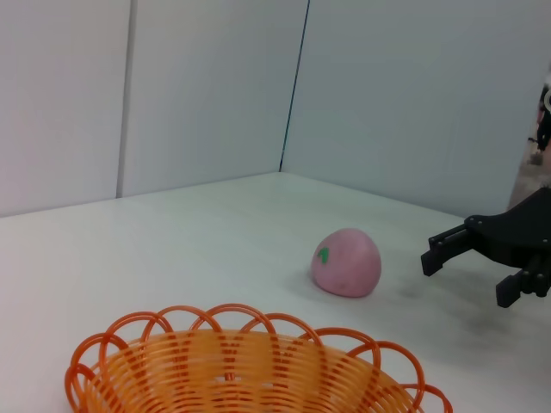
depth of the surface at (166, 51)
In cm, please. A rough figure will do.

In this image, the depth of the surface at (166, 51) is roughly 59cm.

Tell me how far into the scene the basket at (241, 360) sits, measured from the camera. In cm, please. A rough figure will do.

From where the picture was taken, the basket at (241, 360) is about 29cm away.

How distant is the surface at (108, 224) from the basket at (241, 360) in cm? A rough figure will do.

The distance separating the basket at (241, 360) and the surface at (108, 224) is roughly 27cm.

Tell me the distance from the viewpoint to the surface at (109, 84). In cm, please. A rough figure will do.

The picture puts the surface at (109, 84) at a depth of 54cm.

